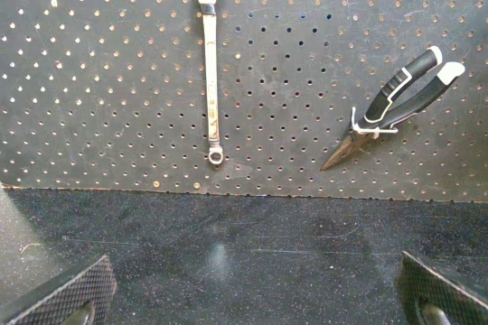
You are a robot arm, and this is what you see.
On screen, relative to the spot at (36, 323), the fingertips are higher.
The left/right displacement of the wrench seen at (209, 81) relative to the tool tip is 5.7 centimetres to the left.
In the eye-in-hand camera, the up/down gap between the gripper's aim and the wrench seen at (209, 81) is 1.2 centimetres up.
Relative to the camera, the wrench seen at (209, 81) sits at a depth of 31.3 centimetres.
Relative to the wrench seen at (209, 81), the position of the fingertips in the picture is lower.
